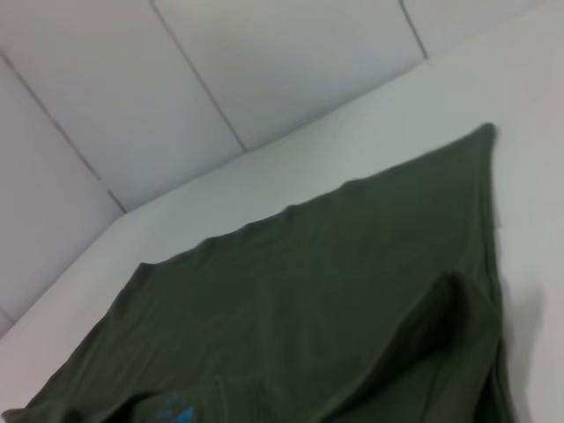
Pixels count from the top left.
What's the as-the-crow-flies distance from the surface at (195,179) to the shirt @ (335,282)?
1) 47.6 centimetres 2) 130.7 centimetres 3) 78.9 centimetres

3) 78.9 centimetres

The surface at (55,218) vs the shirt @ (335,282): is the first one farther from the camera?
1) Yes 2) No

1) Yes

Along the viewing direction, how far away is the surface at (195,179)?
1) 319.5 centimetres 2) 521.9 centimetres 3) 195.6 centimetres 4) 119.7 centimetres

4) 119.7 centimetres

